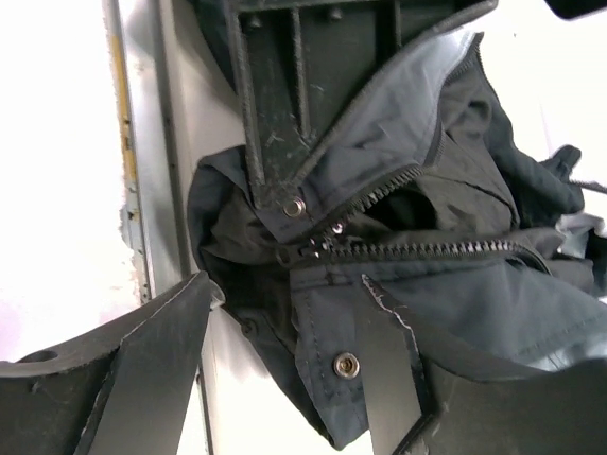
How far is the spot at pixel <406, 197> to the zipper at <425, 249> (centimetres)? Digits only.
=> 11.7
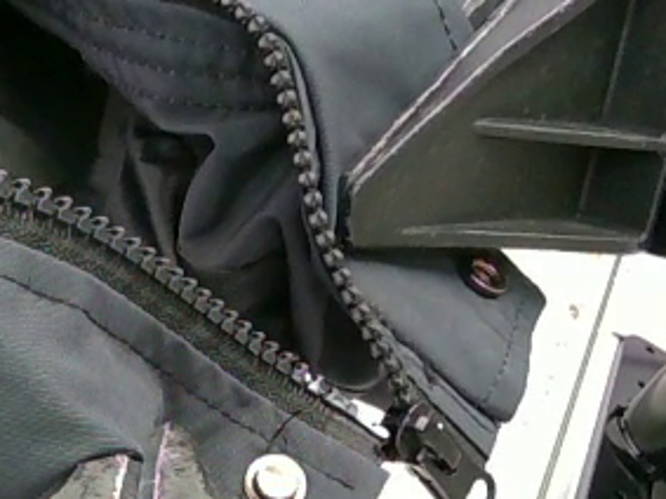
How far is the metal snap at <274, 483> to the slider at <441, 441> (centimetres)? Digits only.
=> 3.9
